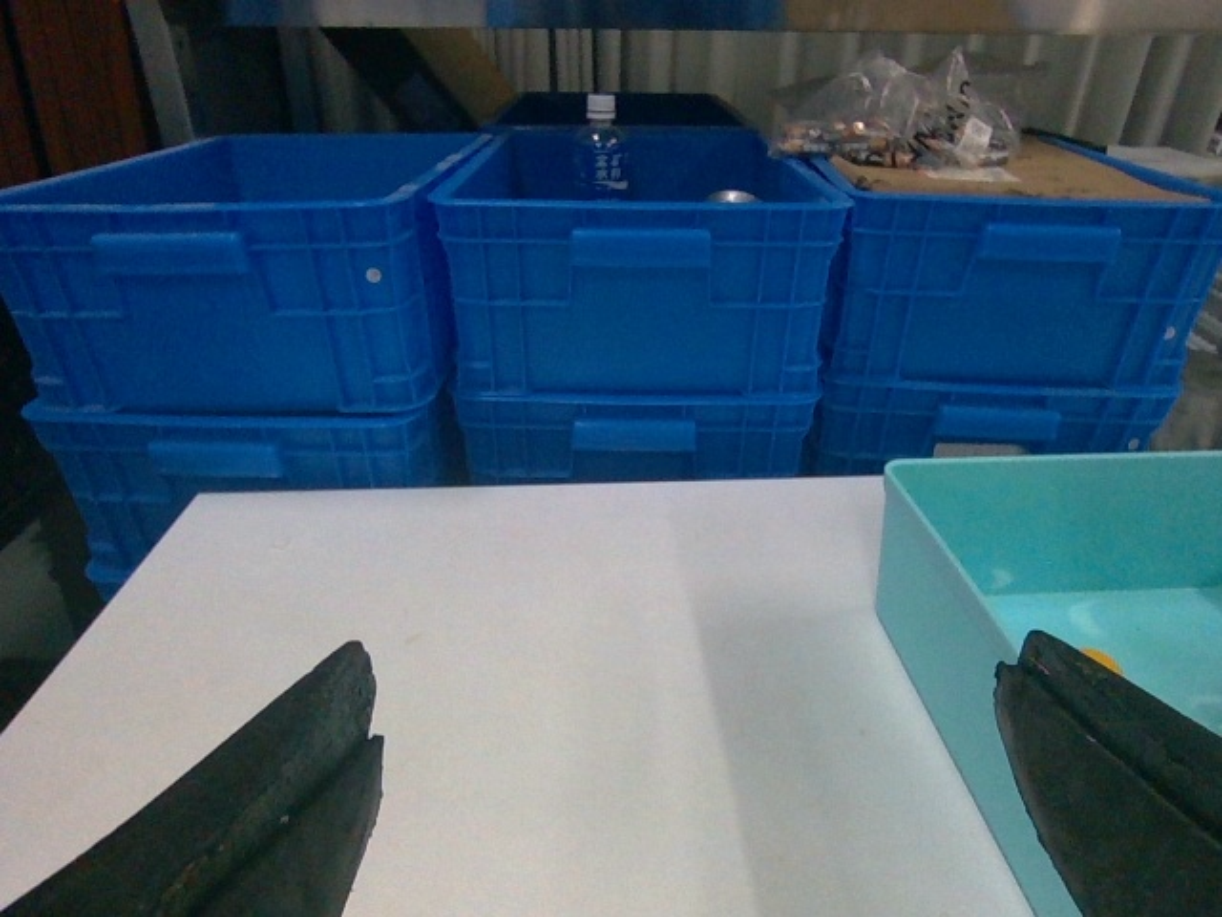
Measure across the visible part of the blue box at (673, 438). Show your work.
True size ≈ 29.2 cm
Endpoints: (464, 438), (802, 438)
Apparent size = 802 - 464 = 338 px
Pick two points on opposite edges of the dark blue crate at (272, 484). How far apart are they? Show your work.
True size ≈ 30.1 cm
Endpoints: (70, 486), (436, 484)
Apparent size = √((436 - 70)² + (486 - 484)²) = 366 px
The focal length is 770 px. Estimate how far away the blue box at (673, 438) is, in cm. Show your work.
Depth = focal length · true size / apparent size = 770 · 29.2 / 338 = 66.5 cm
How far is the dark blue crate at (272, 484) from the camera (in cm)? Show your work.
Depth = focal length · true size / apparent size = 770 · 30.1 / 366 = 63.3 cm
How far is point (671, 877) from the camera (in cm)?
33.3
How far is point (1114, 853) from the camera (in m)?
0.08
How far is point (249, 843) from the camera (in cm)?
7.3
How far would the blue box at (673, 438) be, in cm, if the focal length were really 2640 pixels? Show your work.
Depth = focal length · true size / apparent size = 2640 · 29.2 / 338 = 228.1 cm
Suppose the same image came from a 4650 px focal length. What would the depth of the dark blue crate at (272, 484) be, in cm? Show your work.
Depth = focal length · true size / apparent size = 4650 · 30.1 / 366 = 382.4 cm
